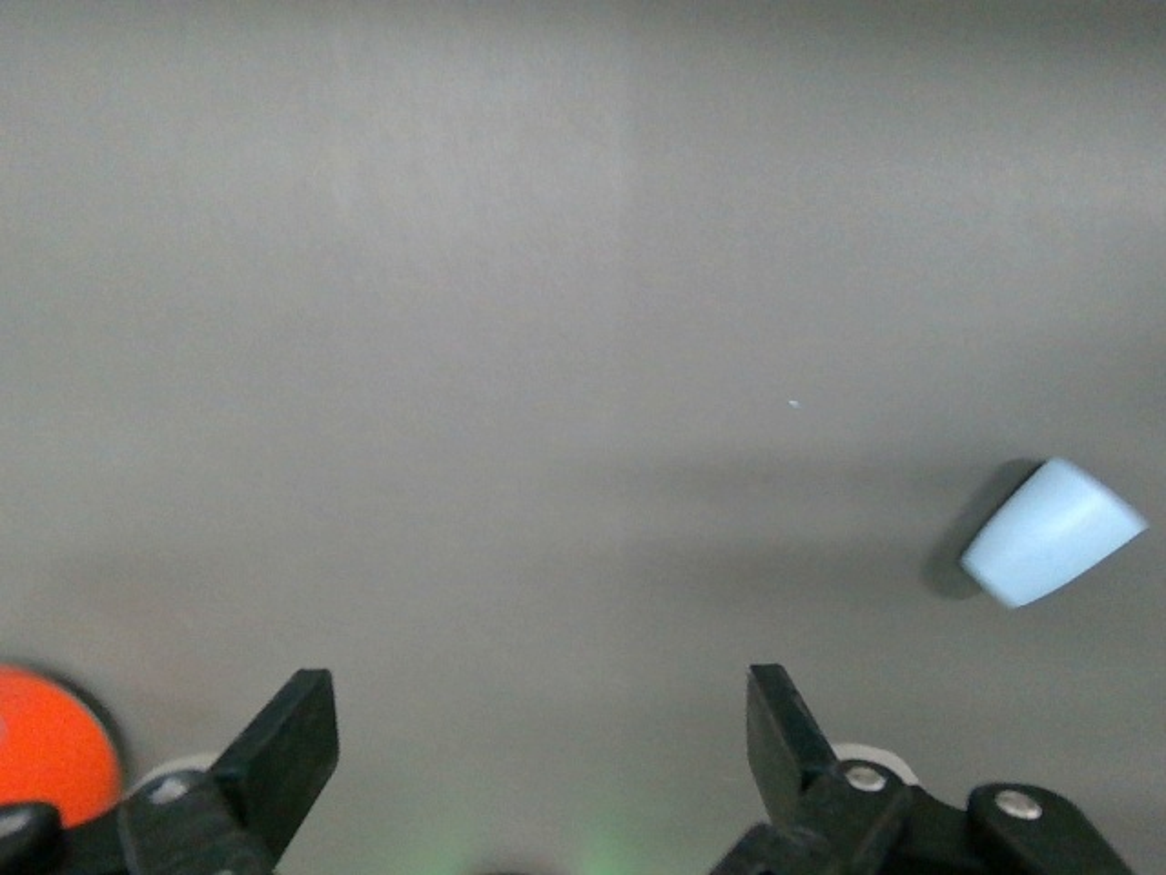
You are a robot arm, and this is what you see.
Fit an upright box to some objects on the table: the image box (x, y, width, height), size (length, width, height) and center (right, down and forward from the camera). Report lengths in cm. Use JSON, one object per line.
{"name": "light blue plastic cup", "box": [960, 458, 188, 149], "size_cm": [10.6, 6.4, 8.9], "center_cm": [33.7, 6.9, 53.1]}

